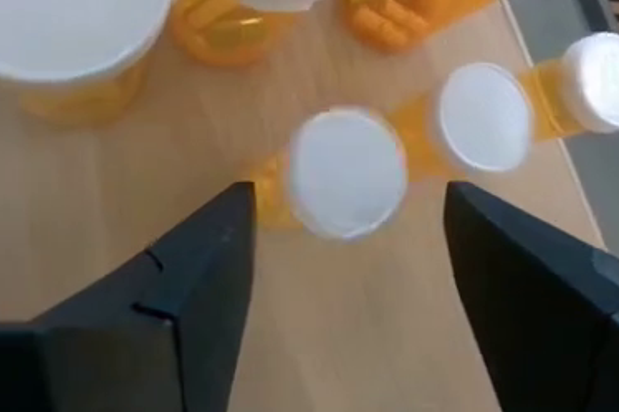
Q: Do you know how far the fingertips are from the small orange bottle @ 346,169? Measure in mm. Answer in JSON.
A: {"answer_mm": 11}
